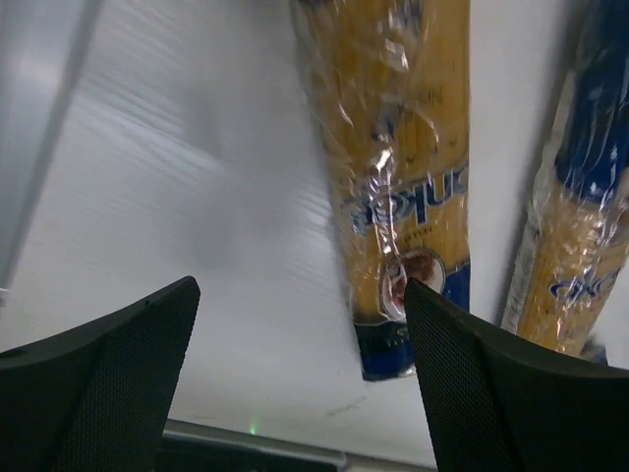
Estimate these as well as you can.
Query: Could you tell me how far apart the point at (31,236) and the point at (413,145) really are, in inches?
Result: About 8in
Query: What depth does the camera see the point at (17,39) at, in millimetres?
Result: About 149mm
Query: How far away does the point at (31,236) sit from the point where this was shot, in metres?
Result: About 0.20m
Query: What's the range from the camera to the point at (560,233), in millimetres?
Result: About 203mm
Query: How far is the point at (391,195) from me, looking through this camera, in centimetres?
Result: About 18cm
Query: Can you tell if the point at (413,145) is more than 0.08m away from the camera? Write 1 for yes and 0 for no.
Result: 1
